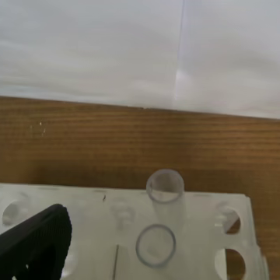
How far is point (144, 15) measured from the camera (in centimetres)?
22.2

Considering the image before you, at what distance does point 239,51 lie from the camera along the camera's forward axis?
0.233 m

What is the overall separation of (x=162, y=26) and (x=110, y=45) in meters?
0.055

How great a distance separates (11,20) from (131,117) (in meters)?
0.145

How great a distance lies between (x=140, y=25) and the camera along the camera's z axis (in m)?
0.230

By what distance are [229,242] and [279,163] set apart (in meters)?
0.163

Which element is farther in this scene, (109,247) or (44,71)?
(44,71)

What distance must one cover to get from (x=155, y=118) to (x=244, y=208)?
0.177 metres

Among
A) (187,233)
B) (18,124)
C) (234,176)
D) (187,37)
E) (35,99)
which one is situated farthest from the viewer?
(35,99)

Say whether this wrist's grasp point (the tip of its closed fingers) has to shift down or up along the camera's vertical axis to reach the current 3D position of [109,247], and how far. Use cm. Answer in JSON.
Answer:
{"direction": "down", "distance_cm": 2.8}

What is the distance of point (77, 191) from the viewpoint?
158 millimetres

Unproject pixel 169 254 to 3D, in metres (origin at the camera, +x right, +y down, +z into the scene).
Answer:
(0.016, 0.063, 0.138)

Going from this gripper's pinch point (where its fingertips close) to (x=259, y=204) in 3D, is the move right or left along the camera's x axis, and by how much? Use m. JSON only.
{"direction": "right", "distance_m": 0.103}

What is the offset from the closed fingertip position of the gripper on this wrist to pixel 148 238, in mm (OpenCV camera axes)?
(-9, 23, 44)

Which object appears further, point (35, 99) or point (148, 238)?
point (35, 99)

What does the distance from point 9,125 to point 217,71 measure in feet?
0.784

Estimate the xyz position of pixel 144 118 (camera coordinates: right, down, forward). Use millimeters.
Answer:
(6, -25, 304)

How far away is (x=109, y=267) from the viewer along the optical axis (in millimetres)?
138

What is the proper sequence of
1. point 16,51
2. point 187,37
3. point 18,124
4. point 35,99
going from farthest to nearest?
point 35,99 → point 18,124 → point 16,51 → point 187,37

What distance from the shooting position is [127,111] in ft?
1.024

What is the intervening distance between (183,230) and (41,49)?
0.226m

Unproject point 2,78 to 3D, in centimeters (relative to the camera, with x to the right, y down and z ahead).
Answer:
(-15.4, -6.9, 31.4)

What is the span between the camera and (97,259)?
14.1 cm

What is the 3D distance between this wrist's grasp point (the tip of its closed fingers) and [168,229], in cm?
4.9

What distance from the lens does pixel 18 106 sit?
326 millimetres

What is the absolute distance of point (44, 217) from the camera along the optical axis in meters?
0.092

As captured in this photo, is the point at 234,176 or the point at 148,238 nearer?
the point at 148,238
